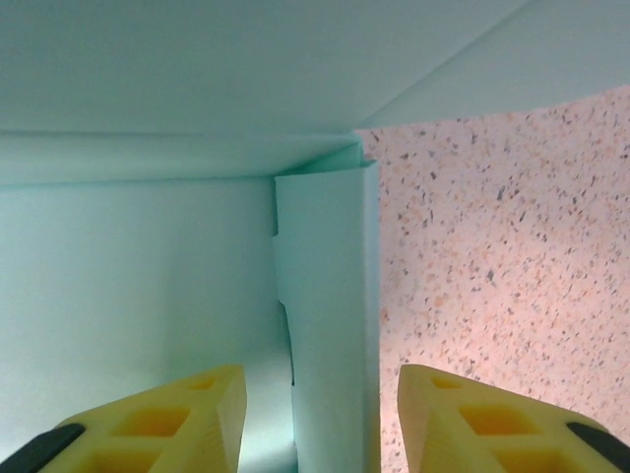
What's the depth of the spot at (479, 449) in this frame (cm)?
5.6
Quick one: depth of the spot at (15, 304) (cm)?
8.5
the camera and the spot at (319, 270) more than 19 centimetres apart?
No.
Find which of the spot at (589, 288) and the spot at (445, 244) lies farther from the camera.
spot at (589, 288)
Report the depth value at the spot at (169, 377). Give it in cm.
10.1
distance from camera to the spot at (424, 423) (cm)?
7.3
